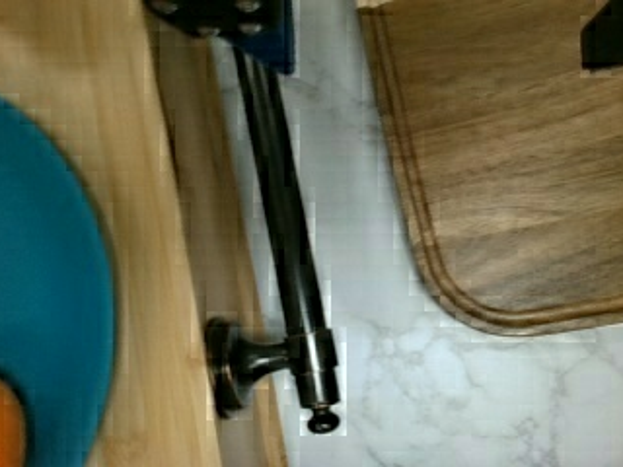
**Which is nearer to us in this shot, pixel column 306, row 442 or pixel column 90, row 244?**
pixel column 90, row 244

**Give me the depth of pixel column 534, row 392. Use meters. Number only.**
0.367

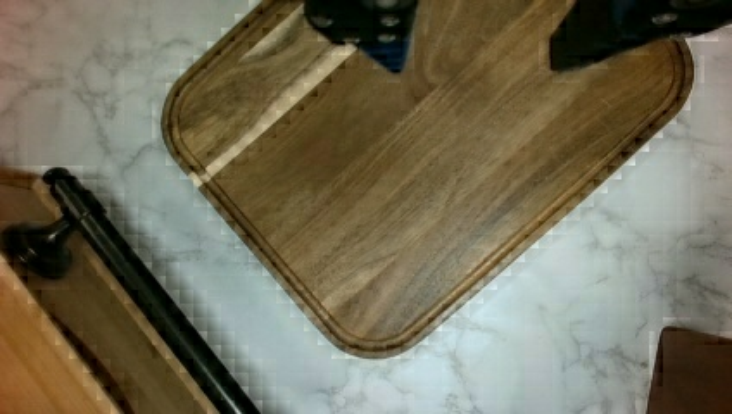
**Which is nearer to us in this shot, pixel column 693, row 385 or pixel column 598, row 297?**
pixel column 693, row 385

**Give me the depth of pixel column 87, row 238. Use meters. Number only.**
0.393

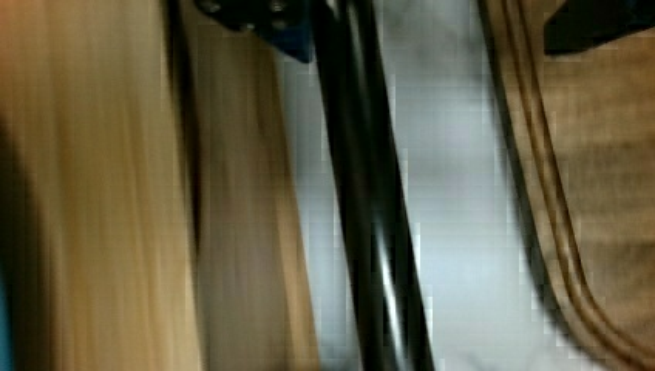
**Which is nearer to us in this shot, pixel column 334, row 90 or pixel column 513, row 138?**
pixel column 334, row 90

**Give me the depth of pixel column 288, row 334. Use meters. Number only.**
0.200

